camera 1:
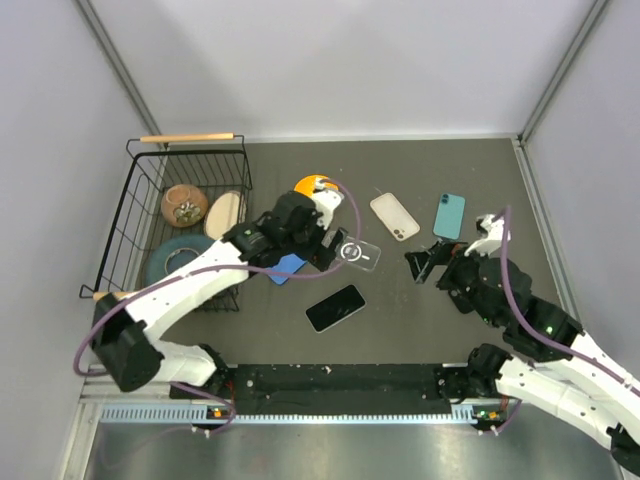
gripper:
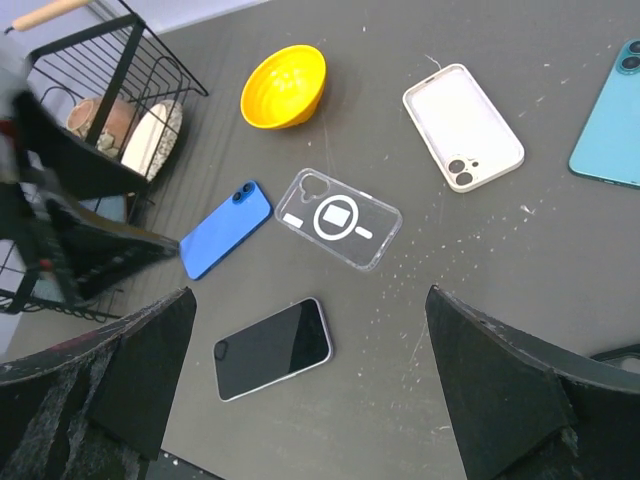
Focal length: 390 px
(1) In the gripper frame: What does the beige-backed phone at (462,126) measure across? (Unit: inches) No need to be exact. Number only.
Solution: 3
